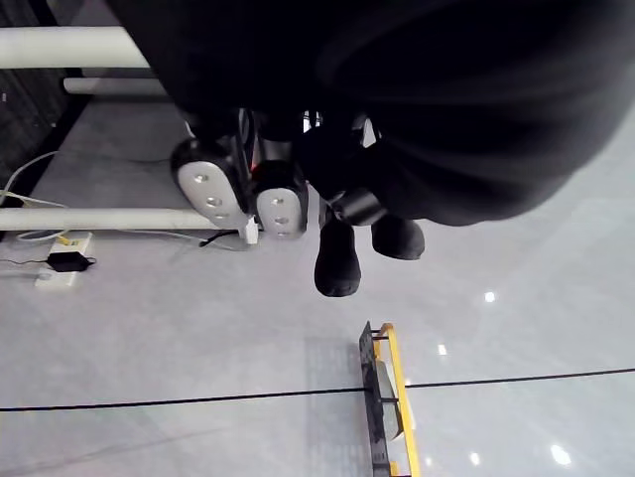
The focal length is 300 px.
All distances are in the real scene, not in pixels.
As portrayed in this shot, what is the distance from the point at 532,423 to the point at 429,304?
0.30 metres

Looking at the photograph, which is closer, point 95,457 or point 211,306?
point 95,457

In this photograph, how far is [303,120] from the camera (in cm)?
9.1

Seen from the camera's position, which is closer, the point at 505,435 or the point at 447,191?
the point at 447,191

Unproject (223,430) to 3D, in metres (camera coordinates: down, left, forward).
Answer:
(0.336, 0.189, 0.551)

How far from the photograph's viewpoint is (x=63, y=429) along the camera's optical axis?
1.737 feet

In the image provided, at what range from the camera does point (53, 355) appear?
0.60 m

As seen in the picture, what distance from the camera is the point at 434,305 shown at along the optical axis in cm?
74.3

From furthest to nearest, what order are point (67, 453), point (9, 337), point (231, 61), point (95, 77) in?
point (95, 77) > point (9, 337) > point (67, 453) > point (231, 61)

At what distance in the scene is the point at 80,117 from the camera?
1.07 meters

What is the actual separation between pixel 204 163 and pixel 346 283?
6.4cm

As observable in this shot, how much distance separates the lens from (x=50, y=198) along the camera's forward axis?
842 mm

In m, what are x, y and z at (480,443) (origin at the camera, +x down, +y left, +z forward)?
(0.375, -0.296, 0.574)

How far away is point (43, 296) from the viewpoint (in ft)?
2.21

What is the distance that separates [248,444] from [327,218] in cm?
58.5

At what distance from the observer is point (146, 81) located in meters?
1.20

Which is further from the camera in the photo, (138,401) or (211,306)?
(211,306)

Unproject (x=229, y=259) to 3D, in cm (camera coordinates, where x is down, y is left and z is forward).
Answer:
(3.1, 25.2, 77.6)

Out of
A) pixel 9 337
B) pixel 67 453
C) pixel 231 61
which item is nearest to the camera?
pixel 231 61

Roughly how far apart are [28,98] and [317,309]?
113.6 cm

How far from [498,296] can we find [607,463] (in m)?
0.37

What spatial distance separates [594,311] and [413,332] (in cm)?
49.4

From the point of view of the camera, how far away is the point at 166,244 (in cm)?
78.5
